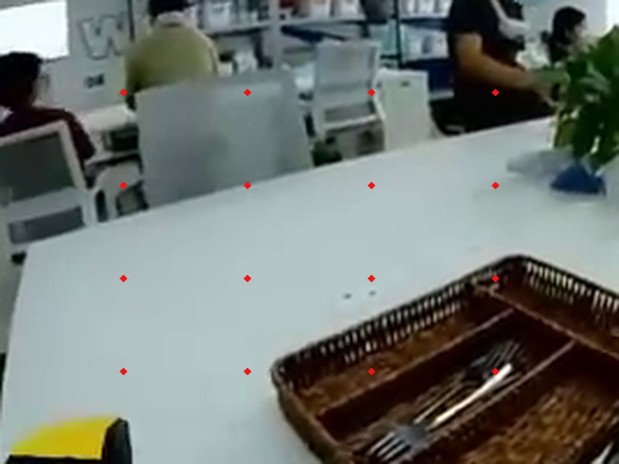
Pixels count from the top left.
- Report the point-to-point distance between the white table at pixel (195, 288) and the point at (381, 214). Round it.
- 37cm
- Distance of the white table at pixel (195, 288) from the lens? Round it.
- 72cm
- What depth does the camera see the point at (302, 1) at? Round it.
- 421cm
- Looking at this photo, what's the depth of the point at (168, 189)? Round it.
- 121cm
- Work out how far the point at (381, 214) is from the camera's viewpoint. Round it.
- 90cm
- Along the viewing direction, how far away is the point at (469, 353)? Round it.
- 46cm
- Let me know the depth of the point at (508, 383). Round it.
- 43cm
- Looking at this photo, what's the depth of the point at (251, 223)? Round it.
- 93cm
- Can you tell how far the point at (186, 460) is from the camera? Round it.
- 40cm
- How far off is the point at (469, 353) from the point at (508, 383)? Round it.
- 5cm
